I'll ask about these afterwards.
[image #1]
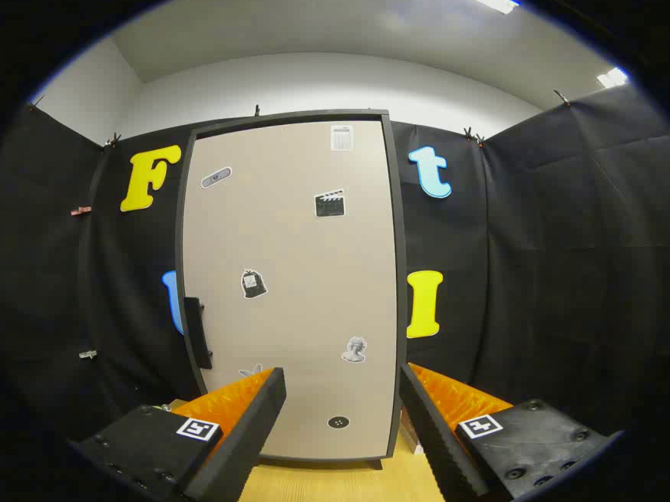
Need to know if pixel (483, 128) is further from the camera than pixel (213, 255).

Yes.

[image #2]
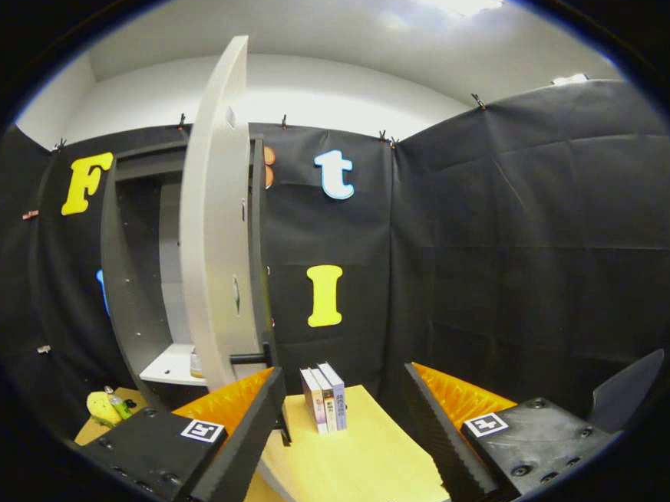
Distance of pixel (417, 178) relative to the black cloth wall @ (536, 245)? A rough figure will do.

653 millimetres.

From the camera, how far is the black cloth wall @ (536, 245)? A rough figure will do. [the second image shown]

584 millimetres.

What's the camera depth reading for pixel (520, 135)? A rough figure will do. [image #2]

574 millimetres.

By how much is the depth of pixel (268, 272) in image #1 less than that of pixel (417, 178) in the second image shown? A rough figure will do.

691 millimetres.

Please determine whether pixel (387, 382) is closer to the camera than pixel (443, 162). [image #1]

Yes.

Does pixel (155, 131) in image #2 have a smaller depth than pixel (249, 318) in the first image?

No.

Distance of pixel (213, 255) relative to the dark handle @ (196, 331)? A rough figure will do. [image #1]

165 millimetres.

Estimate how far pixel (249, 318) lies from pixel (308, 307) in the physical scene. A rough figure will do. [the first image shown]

104 millimetres.

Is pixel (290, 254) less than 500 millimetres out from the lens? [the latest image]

No.

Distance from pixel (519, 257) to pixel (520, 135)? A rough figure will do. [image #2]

477 millimetres.

